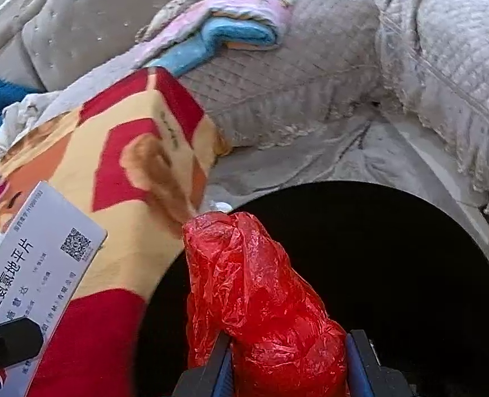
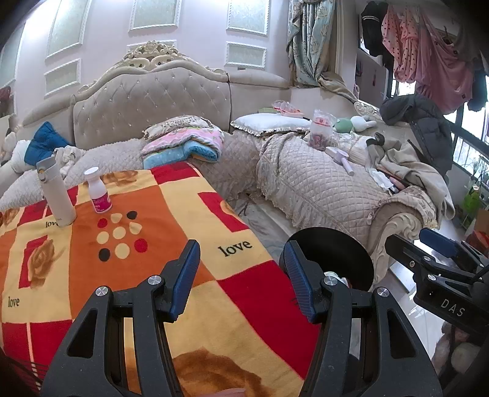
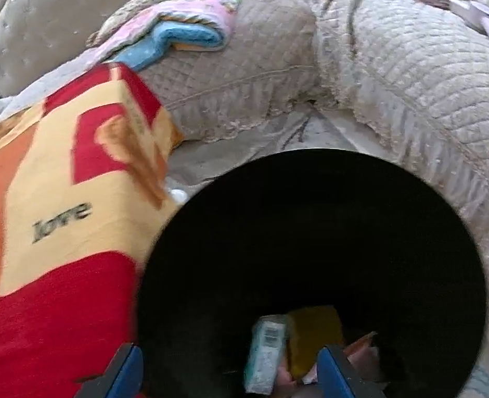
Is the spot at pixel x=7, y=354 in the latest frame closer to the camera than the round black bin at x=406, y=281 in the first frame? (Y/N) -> Y
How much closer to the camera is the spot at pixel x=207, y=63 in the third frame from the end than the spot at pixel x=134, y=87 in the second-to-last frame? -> 16.5cm
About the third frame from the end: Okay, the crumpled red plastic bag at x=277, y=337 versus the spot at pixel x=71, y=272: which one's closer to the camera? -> the crumpled red plastic bag at x=277, y=337
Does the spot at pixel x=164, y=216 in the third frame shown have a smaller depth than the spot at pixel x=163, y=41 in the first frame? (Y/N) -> Y
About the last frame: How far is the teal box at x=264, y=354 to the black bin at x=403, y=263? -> ~16.1cm
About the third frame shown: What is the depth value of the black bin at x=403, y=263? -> ~20.8cm
